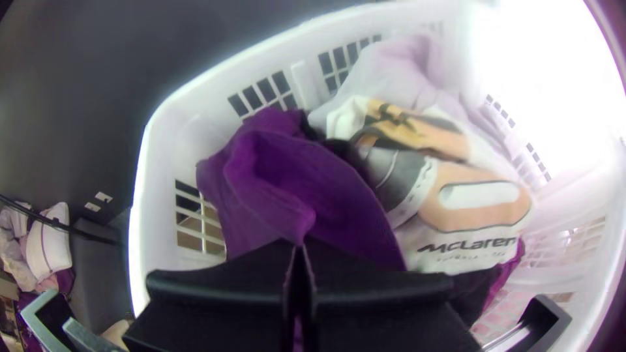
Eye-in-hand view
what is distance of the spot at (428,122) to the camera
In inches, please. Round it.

6 in

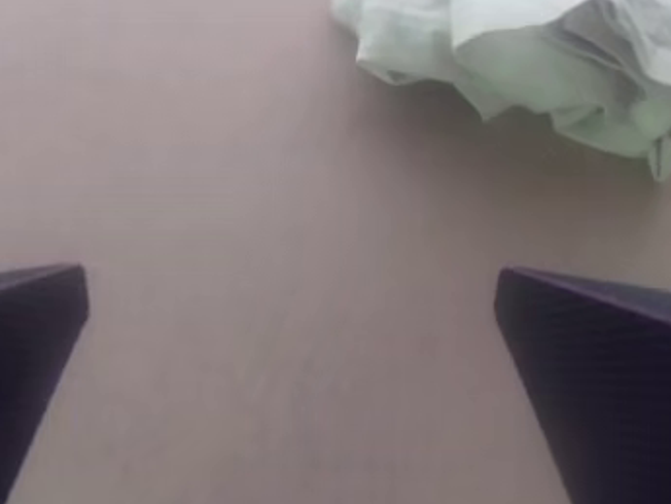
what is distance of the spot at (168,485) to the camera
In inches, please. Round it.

10 in

